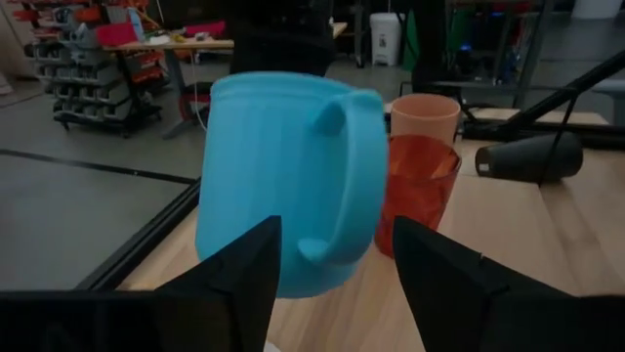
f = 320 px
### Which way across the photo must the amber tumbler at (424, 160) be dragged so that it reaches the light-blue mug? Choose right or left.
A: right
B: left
B

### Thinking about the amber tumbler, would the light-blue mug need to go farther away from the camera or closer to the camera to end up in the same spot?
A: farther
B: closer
A

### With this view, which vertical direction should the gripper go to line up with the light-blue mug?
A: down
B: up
B

